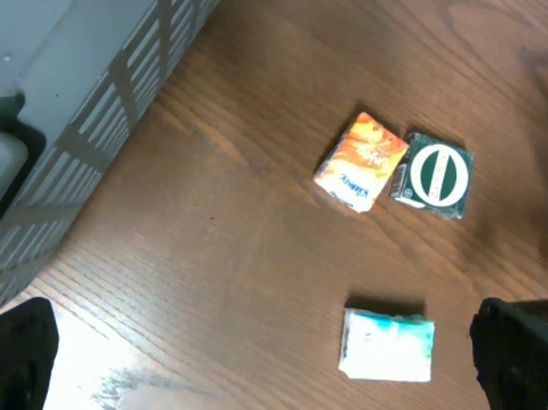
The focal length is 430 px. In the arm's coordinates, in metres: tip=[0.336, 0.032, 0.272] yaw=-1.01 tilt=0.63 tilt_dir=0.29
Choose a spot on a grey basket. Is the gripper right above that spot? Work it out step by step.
Grey basket: at (52, 100)
Spot straight below the gripper: (196, 260)
Gap right in the image ≈ -0.069 m
Gap up in the image ≈ 0.073 m
Image right, in the arm's axes = (cos(yaw), sin(yaw)) = (cos(-1.01), sin(-1.01)) = (0.532, -0.847)
Image up, in the arm's axes = (-sin(yaw), cos(yaw)) = (0.847, 0.532)
Move = gap right × image right + gap up × image up = -0.069 × (0.532, -0.847) + 0.073 × (0.847, 0.532) = (0.025, 0.097) m
Target = tip + move = (0.336, 0.032) + (0.025, 0.097) = (0.361, 0.129) m
Distance to move = √(0.025² + 0.097²) = 0.100 m
Lined up (within 0.02 m)? 0.100 ≥ 0.02, so no
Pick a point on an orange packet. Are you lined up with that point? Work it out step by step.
Orange packet: at (356, 170)
Spot straight below the gripper: (196, 260)
Gap right in the image ≈ 0.131 m
Gap up in the image ≈ 0.077 m
Image right, in the arm's axes = (cos(yaw), sin(yaw)) = (cos(-1.01), sin(-1.01)) = (0.532, -0.847)
Image up, in the arm's axes = (-sin(yaw), cos(yaw)) = (0.847, 0.532)
Move = gap right × image right + gap up × image up = 0.131 × (0.532, -0.847) + 0.077 × (0.847, 0.532) = (0.135, -0.070) m
Target = tip + move = (0.336, 0.032) + (0.135, -0.070) = (0.471, -0.038) m
Distance to move = √(0.135² + (-0.070)²) = 0.152 m
Lined up (within 0.02 m)? 0.152 ≥ 0.02, so no
